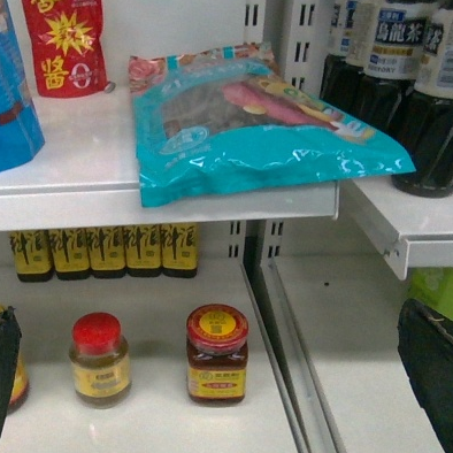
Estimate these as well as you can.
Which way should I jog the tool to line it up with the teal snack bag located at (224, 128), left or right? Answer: right
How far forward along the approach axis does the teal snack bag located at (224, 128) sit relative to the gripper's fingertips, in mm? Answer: 287
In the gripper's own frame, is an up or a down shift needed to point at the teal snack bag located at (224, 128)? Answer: down
